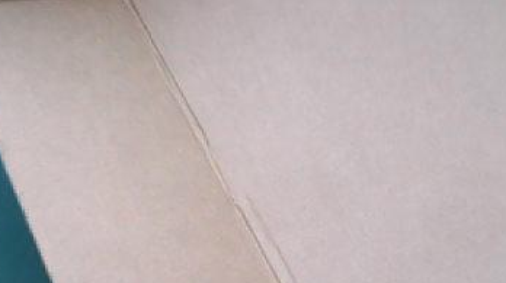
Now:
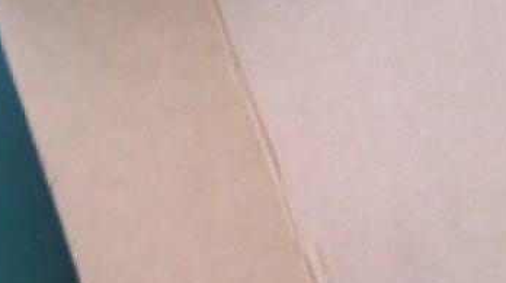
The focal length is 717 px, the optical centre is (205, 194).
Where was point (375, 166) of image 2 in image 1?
[288, 125]
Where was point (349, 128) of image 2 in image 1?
[262, 100]
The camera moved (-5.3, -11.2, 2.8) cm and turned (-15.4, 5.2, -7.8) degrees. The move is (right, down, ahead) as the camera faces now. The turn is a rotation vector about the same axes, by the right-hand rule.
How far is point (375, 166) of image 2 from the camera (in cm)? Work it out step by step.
In image 1: (288, 125)
Lens distortion: small
With the camera's turn undone = (288, 125) rotated by (15.4, -5.2, 7.8) degrees = (248, -70)
Shift in y = -70 − 166 = -236 px
Pixels from centre = -70 − 194 = -264 px
Depth = (focal length × move down − pixels from centre × move ahead) / shift = (717 × (-11.2) − (-264) × 2.8) / (-236) = (-8030.4 − (-739.2)) / (-236) = -7291.2 / (-236) = 30.9 cm
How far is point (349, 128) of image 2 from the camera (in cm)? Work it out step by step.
In image 1: (262, 100)
Lens distortion: small
With the camera's turn undone = (262, 100) rotated by (15.4, -5.2, 7.8) degrees = (225, -102)
Shift in y = -102 − 128 = -230 px
Pixels from centre = -102 − 194 = -296 px
Depth = (focal length × move down − pixels from centre × move ahead) / shift = (717 × (-11.2) − (-296) × 2.8) / (-230) = (-8030.4 − (-828.8)) / (-230) = -7201.6 / (-230) = 31.3 cm
